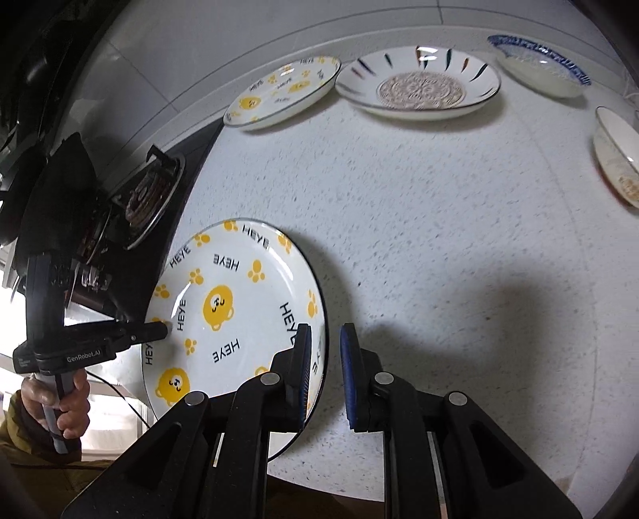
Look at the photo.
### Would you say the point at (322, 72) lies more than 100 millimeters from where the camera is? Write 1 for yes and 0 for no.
1

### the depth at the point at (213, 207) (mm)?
251 millimeters

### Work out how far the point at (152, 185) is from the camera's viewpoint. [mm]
328 millimeters

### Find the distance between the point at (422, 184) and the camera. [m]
0.159 meters

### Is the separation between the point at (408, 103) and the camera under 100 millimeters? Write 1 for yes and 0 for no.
0

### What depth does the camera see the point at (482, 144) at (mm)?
150 millimeters

